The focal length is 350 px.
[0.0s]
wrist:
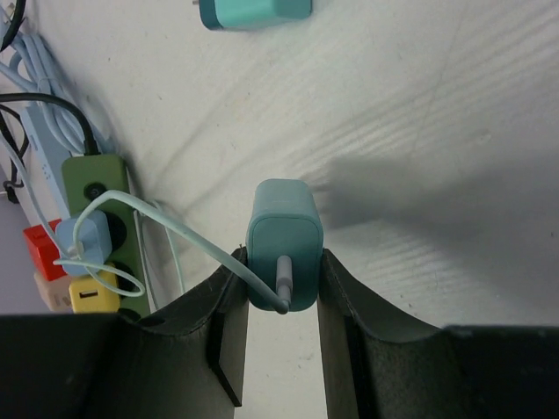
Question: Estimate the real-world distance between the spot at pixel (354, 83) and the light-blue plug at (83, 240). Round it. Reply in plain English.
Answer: Roughly 21 cm.

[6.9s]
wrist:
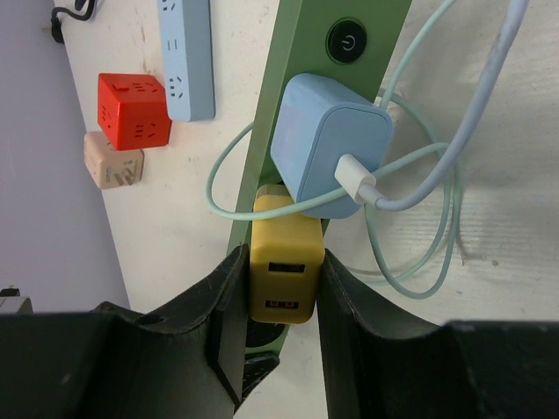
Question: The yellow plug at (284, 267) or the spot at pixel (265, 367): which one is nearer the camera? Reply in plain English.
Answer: The nearer one is the yellow plug at (284, 267).

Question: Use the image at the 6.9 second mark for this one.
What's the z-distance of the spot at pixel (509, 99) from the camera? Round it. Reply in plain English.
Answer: The spot at pixel (509, 99) sits about 15 cm away.

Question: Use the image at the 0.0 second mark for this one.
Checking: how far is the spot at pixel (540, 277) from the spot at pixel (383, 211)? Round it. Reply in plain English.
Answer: It comes to 6 cm.

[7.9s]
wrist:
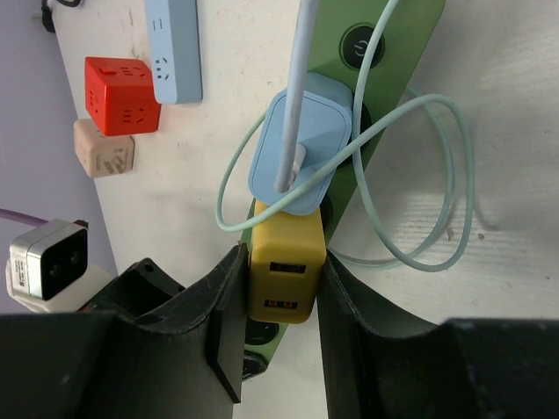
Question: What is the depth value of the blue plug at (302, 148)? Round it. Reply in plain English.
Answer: Somewhere near 12 cm.

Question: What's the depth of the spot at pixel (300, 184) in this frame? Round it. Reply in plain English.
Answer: It's roughly 13 cm from the lens.

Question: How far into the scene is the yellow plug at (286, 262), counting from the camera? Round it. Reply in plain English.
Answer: About 12 cm.

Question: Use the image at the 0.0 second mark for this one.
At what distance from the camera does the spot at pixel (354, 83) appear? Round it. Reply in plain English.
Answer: Looks like 14 cm.

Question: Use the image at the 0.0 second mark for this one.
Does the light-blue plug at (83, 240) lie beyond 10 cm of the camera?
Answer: yes

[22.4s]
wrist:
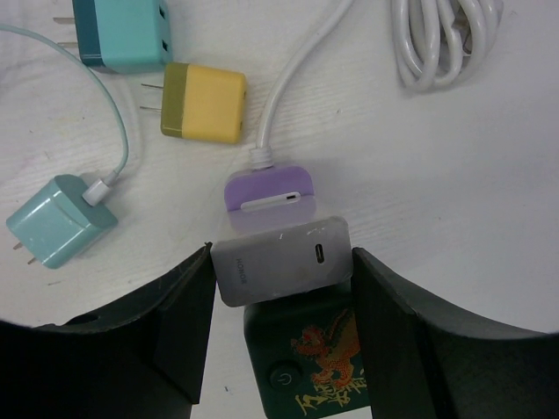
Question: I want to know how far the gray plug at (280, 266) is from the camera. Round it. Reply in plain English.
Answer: Estimated at 13 cm.

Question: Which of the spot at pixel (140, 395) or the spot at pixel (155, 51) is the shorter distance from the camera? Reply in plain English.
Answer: That's the spot at pixel (140, 395).

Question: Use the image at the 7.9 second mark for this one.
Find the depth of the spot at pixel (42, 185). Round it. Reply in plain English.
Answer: The depth is 62 cm.

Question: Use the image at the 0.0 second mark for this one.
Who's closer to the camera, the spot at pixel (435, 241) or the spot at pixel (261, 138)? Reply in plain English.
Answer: The spot at pixel (435, 241) is nearer the lens.

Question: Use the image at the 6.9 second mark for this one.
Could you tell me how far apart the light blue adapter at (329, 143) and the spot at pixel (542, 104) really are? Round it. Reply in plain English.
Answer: It's about 11 cm.

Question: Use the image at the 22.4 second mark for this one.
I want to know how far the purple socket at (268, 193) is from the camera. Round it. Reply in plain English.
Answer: Close to 18 cm.

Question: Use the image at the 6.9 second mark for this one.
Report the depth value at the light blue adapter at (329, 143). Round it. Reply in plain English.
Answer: 11 cm from the camera.

